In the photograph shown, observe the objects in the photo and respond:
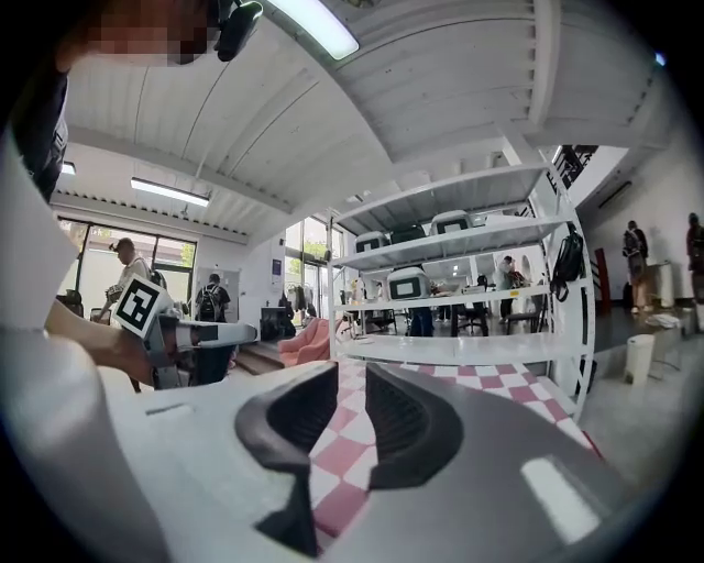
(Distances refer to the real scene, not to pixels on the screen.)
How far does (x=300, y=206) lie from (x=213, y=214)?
205.3 cm

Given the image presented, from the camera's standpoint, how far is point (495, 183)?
98.6cm

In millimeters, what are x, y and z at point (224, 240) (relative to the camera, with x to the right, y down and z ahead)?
(-3257, -1052, 3620)

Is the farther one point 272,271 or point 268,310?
point 272,271

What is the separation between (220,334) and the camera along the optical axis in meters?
0.173

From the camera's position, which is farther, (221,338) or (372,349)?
(372,349)

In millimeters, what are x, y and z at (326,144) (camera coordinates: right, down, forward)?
(-327, -1750, 1770)

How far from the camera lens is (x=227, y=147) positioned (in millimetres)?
1503

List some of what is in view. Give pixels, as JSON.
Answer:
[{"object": "checked cloth", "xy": [484, 378]}]

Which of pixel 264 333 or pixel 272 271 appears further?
pixel 272 271

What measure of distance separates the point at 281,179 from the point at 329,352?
105.14 inches

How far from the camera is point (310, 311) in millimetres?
5828

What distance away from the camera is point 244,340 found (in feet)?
0.633

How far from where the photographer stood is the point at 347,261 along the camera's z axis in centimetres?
150.8

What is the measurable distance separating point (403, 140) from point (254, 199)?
8.053ft

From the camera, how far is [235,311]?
3.496 m

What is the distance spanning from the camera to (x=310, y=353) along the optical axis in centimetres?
182.4

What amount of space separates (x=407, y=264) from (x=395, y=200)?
0.732 meters
